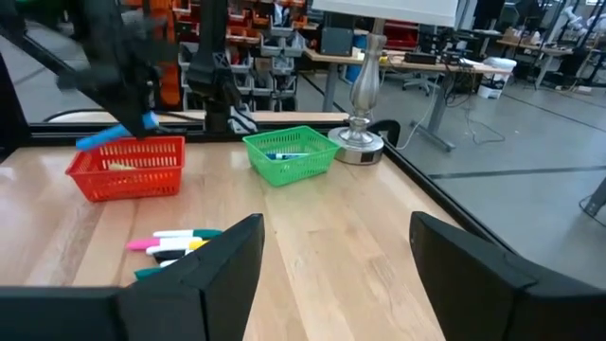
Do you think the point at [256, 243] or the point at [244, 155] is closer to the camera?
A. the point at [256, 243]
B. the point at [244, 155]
A.
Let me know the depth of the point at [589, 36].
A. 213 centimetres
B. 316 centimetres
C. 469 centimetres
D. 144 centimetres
C.
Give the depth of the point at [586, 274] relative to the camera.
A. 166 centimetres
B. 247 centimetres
A.
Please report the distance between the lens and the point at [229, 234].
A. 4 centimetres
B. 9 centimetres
B.
